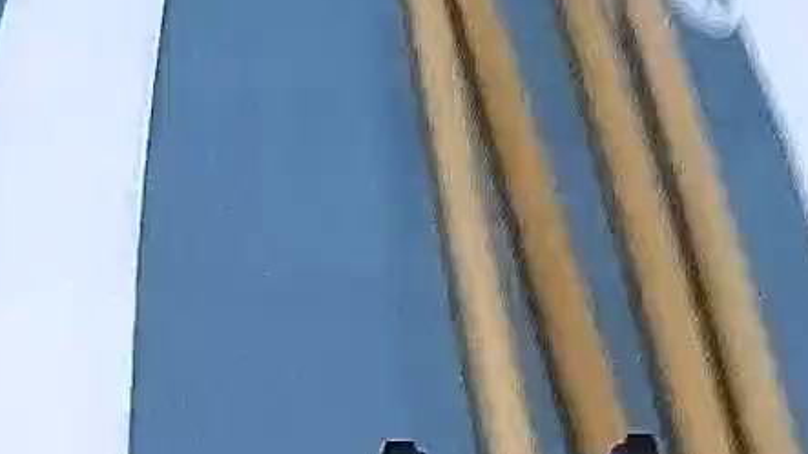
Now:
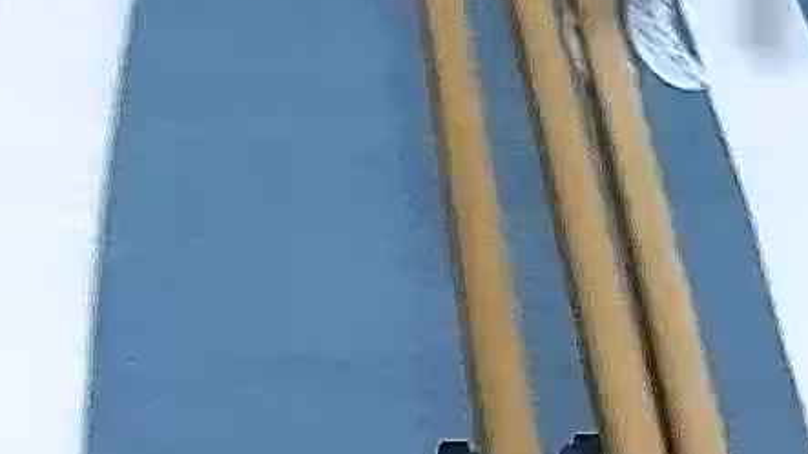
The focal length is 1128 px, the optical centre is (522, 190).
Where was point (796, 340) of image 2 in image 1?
out of view
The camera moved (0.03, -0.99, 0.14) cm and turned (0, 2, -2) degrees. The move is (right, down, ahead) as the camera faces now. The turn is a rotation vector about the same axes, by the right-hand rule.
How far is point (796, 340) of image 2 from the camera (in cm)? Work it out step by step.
In image 1: out of view, so can't triangulate
Depth by eye ≈ 17.3 cm
